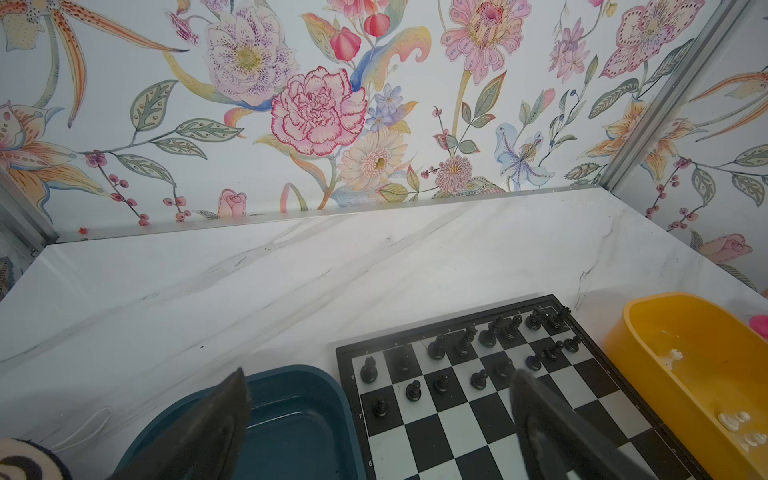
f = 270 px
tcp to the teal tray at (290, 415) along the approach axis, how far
~4.0 inches
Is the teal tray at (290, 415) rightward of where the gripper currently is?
no
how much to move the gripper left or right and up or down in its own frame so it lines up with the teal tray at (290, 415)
3.4 inches to the left, then 7.2 inches down
